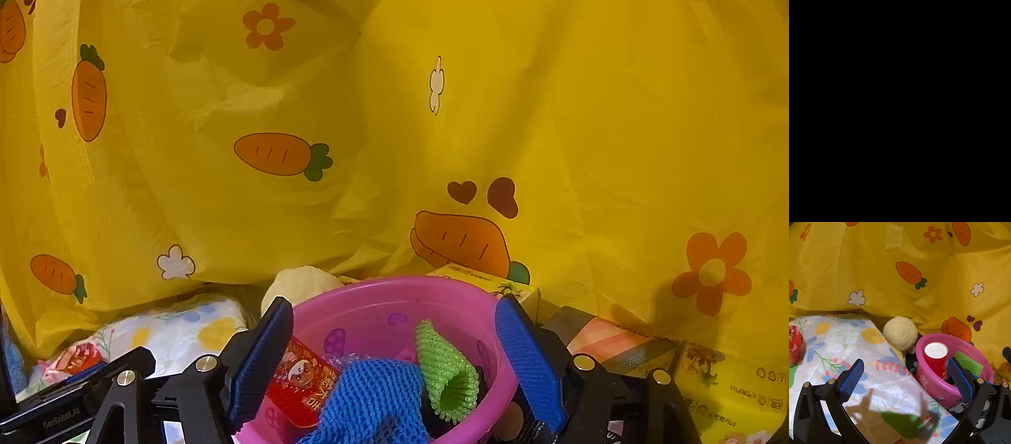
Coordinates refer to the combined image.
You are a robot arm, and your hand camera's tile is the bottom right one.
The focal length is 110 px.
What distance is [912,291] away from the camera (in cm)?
46.4

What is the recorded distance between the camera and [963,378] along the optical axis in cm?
7.0

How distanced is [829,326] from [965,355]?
1.504 ft

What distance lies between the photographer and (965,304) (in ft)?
1.191

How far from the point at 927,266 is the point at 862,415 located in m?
0.548

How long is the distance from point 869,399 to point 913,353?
1.166ft

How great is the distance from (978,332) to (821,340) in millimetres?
588

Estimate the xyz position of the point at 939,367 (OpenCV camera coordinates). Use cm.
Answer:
(8.2, 7.3, 20.1)

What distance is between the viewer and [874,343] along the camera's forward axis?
307 millimetres

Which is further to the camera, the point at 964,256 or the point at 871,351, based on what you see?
the point at 964,256

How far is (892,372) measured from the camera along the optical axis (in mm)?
243

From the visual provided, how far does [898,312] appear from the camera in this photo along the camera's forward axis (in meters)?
0.485

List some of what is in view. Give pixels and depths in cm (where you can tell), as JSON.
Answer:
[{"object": "red paper cup", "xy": [937, 359], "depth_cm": 19.2}, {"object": "glossy floral plastic sheet", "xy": [842, 341], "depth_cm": 26.9}, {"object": "round pink plastic bowl", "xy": [941, 389]}]

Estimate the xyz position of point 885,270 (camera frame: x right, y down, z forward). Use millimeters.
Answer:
(-59, -247, 361)

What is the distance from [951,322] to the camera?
1.387 feet

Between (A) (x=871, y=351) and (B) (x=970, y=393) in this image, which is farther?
(A) (x=871, y=351)

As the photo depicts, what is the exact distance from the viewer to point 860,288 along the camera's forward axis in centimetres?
30.0

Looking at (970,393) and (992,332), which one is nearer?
(970,393)
